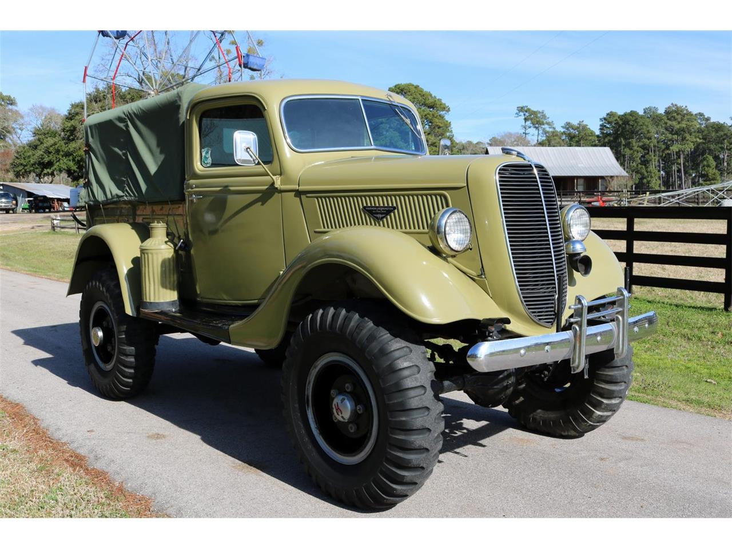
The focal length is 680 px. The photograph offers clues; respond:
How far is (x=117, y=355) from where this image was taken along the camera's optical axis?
553cm

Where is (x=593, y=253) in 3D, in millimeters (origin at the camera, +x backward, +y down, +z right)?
(-4742, -151, 1599)

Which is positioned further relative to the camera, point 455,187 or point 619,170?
point 619,170

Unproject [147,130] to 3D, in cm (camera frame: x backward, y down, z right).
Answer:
(-569, -121, -184)

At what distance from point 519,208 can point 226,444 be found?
8.27 ft

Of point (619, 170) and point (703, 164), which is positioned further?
point (703, 164)

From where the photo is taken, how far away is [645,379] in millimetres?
6082

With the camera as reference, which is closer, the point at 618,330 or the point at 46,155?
the point at 618,330

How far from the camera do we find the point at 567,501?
144 inches

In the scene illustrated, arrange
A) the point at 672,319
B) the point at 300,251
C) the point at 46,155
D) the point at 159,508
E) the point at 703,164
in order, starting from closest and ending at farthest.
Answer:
1. the point at 159,508
2. the point at 300,251
3. the point at 672,319
4. the point at 46,155
5. the point at 703,164

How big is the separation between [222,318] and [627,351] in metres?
2.80

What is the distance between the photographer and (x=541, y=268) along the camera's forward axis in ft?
12.8

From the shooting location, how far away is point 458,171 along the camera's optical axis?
12.5ft

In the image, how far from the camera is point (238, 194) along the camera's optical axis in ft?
15.6

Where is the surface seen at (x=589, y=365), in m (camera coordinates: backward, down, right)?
(-4.45, 0.60, 1.47)

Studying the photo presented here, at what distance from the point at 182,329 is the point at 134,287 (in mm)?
629

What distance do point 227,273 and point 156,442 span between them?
1.28 meters

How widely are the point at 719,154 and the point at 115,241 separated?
8608cm

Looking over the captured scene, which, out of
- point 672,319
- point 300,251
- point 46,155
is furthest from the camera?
point 46,155

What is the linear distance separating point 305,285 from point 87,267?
3.11m

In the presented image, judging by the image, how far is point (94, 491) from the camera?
3.78 metres

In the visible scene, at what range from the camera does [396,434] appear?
3.35 m

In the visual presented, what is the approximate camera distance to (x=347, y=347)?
358 cm
